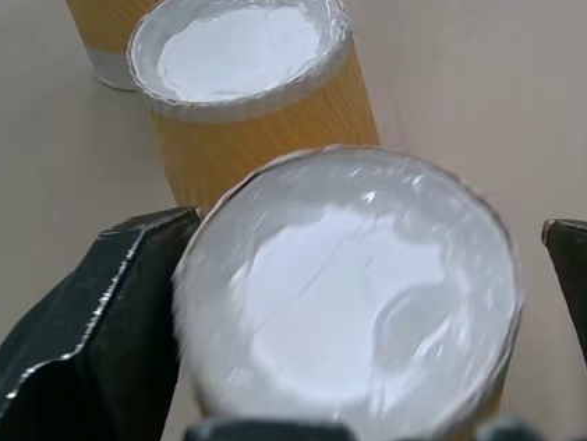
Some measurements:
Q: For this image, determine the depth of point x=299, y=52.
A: 13.1 centimeters
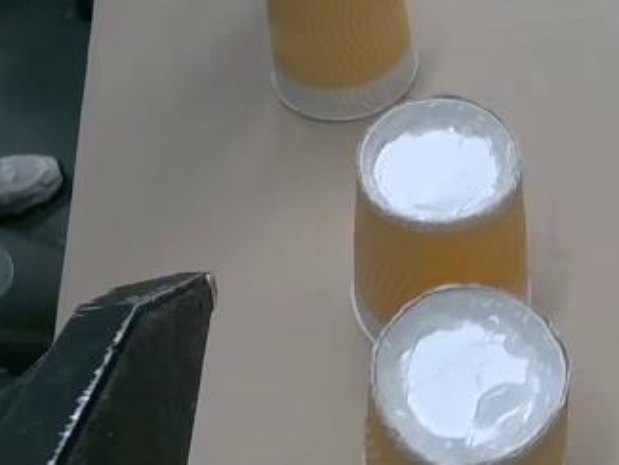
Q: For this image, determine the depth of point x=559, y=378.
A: 19.2 centimeters
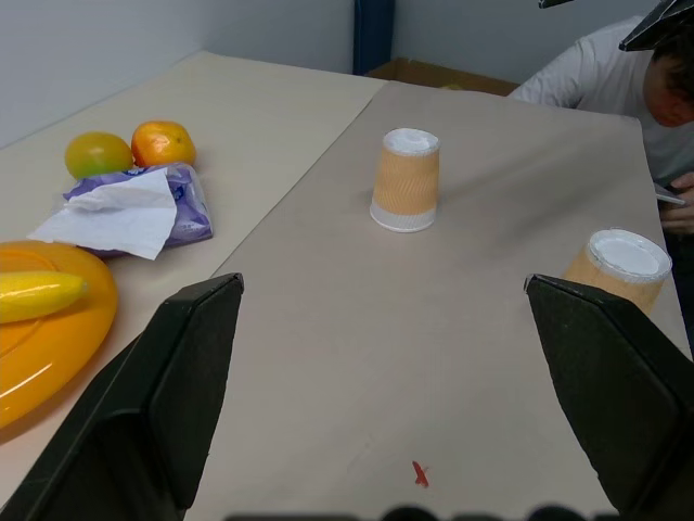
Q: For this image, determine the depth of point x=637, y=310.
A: 7.4 centimeters
